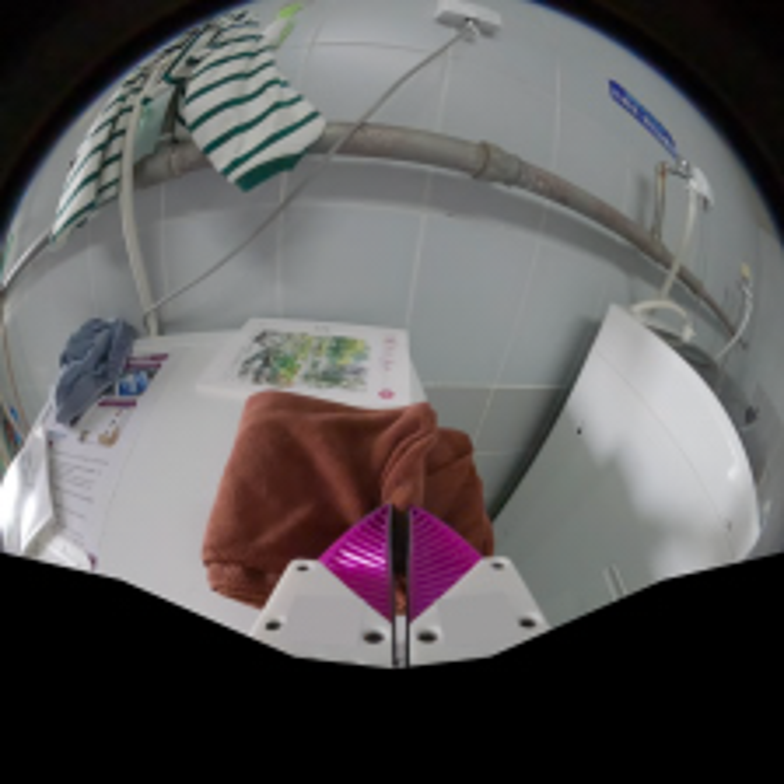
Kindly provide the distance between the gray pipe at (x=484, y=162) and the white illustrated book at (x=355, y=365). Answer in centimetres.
29.0 centimetres
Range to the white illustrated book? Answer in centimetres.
34.9 centimetres
